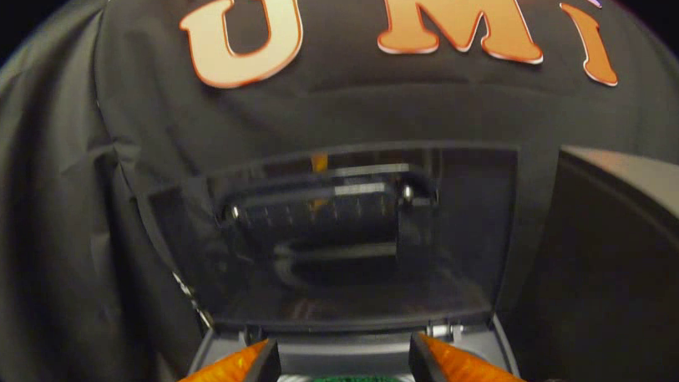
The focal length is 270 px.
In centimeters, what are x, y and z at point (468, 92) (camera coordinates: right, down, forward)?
(26.0, -24.3, 47.3)

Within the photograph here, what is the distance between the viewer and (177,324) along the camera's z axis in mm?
620

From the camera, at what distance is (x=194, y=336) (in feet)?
2.15

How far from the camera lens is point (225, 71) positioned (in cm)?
50.7

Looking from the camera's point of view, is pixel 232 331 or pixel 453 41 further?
pixel 453 41

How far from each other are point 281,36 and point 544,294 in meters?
0.68

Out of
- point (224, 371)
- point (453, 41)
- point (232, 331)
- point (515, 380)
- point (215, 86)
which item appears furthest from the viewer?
point (215, 86)

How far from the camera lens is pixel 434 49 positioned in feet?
1.46

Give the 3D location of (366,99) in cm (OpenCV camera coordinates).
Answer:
(5.1, -21.1, 50.5)

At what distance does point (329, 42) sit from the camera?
1.515 ft

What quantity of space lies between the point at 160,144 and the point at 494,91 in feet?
2.62

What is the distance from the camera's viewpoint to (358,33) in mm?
448

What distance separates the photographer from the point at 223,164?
59.9 cm

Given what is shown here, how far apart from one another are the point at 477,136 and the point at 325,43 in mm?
379

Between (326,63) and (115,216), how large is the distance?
65.3 cm

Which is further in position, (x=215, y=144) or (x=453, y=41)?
(x=215, y=144)

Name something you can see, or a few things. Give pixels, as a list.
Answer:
- handle [323,204]
- black cloth wall [51,258]

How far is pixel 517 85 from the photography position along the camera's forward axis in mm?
447
